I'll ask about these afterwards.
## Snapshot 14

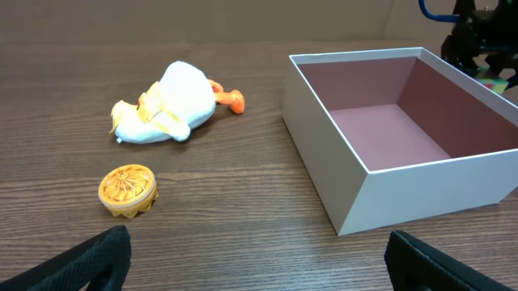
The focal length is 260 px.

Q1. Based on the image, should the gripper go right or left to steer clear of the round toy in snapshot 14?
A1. right

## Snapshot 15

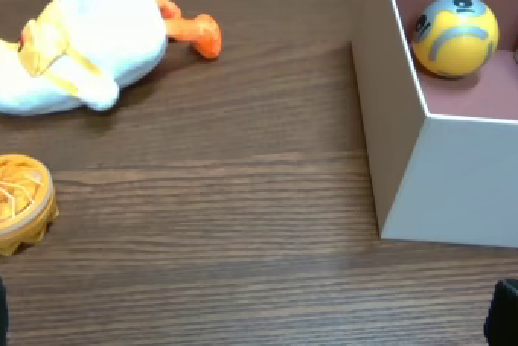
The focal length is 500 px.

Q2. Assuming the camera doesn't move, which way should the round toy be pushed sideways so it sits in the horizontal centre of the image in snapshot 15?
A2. left

